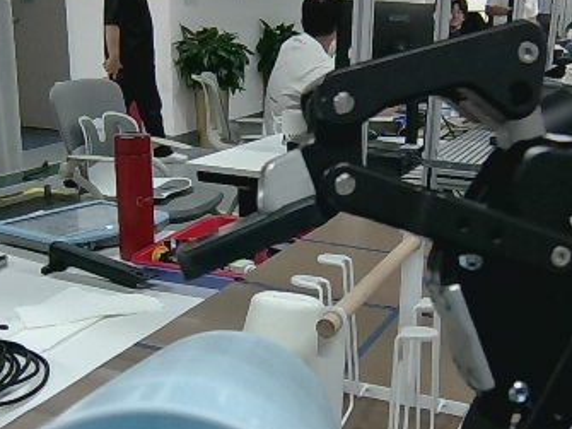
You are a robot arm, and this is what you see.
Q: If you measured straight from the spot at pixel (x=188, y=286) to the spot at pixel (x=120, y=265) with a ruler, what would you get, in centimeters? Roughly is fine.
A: 12
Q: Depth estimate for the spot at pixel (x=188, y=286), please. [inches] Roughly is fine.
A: 50
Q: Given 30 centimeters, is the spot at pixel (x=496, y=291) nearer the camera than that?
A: Yes.
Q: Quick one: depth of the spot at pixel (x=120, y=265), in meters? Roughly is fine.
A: 1.30
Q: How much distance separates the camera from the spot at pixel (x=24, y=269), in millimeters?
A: 1362
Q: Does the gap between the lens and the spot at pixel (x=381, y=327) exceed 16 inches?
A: Yes.
